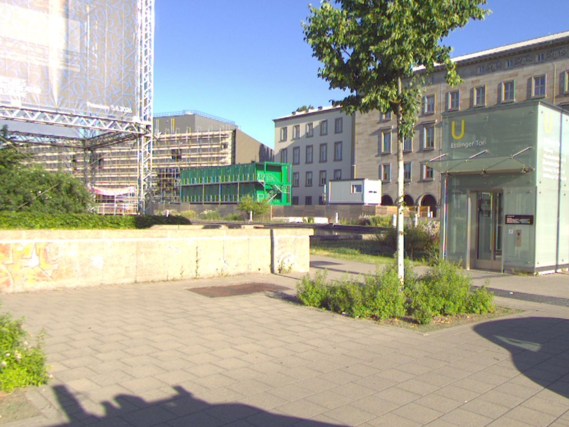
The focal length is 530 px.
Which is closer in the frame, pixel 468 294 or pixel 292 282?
pixel 468 294

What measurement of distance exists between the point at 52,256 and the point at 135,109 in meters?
8.65

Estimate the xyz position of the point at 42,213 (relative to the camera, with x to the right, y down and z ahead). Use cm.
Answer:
(-611, 1, 1379)

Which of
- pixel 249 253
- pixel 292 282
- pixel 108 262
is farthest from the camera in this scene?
pixel 249 253

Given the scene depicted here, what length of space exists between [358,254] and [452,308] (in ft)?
31.4

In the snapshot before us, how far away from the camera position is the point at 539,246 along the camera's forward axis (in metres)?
13.0

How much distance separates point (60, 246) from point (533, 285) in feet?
29.3

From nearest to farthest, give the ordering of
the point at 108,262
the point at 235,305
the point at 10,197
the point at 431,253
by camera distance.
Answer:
the point at 235,305 < the point at 108,262 < the point at 10,197 < the point at 431,253

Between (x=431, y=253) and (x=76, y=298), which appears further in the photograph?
(x=431, y=253)

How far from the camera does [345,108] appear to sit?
8.54 m

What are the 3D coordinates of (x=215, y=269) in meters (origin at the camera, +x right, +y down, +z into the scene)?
(-1.36, 1.06, 10.58)

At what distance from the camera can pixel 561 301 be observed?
28.3 feet

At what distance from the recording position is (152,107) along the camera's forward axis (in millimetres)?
16816

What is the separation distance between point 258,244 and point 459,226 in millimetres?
6440

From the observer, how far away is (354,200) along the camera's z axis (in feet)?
208

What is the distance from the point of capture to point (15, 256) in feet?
27.3

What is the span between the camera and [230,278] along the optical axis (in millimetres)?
10147

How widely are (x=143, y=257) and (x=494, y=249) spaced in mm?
9481

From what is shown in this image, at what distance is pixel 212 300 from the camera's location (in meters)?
7.95

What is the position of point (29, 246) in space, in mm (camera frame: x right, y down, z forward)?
(-3958, 499, 8442)

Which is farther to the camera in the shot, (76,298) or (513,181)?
(513,181)

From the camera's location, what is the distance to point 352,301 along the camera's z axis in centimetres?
739

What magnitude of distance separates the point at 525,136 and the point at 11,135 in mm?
14631
